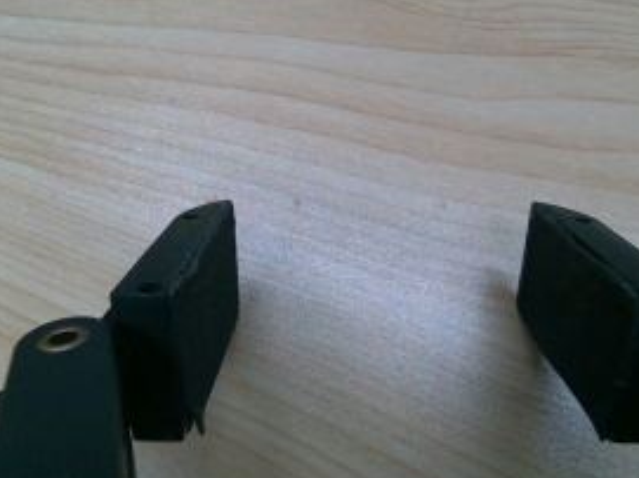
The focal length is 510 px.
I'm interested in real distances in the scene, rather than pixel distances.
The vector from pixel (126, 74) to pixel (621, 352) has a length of 13.1 cm.
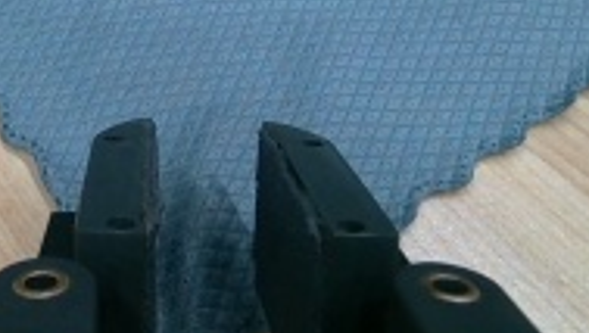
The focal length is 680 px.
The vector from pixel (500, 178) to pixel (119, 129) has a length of 7.1 cm.
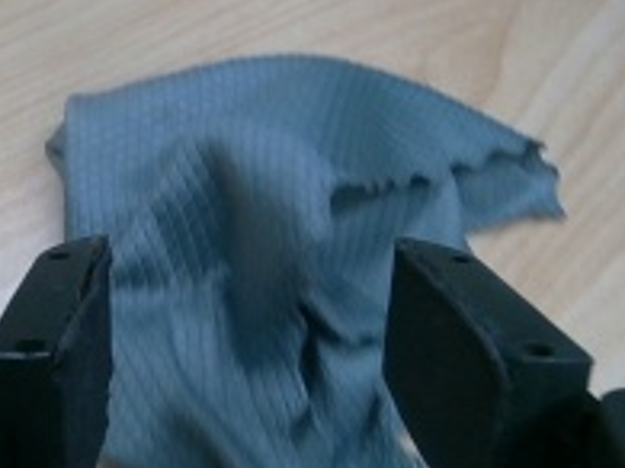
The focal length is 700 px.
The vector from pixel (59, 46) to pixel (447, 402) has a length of 16.6 cm.
